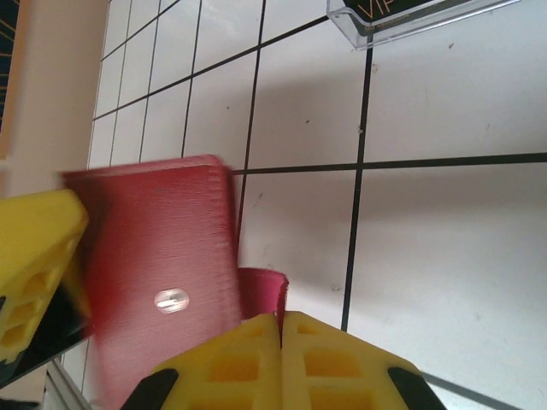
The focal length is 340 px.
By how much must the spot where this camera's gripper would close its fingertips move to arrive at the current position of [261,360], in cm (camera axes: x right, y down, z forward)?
(-0.4, -0.4, -2.6)

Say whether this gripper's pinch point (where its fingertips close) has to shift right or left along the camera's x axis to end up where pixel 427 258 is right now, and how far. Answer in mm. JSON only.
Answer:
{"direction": "right", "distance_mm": 71}

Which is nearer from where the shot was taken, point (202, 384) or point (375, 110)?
point (202, 384)

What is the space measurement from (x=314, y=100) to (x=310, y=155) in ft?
0.121

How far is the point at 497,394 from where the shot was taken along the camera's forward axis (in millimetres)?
134

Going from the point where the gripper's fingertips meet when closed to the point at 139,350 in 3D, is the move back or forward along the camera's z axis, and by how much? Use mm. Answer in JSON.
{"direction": "forward", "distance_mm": 35}

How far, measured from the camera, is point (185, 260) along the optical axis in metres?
0.125

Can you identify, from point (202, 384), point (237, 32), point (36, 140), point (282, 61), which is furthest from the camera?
point (36, 140)

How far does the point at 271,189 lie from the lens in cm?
23.9

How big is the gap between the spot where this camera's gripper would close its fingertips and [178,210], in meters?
0.058

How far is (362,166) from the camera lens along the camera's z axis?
18.9 centimetres

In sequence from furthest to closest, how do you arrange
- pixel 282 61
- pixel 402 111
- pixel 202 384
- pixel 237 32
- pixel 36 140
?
1. pixel 36 140
2. pixel 237 32
3. pixel 282 61
4. pixel 402 111
5. pixel 202 384

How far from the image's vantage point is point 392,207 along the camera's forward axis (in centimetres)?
17.4

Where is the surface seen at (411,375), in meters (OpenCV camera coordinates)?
(0.025, 0.030, 0.060)

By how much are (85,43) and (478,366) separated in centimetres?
71.8

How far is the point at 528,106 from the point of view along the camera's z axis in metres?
0.137

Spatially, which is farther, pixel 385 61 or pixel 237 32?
pixel 237 32

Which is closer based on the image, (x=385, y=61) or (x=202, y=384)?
(x=202, y=384)

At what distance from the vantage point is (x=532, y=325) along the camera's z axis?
0.424 feet

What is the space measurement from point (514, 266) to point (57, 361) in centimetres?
65.4

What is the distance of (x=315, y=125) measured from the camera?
0.709ft

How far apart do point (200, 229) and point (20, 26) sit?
2.101ft

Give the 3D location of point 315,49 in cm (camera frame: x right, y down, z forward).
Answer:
(2.8, -10.5, 22.3)

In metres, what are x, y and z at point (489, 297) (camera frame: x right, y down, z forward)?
(0.090, 0.037, 0.140)

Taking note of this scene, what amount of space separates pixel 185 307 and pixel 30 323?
0.057 metres

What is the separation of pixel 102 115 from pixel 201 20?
27.4cm

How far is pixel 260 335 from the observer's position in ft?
0.258
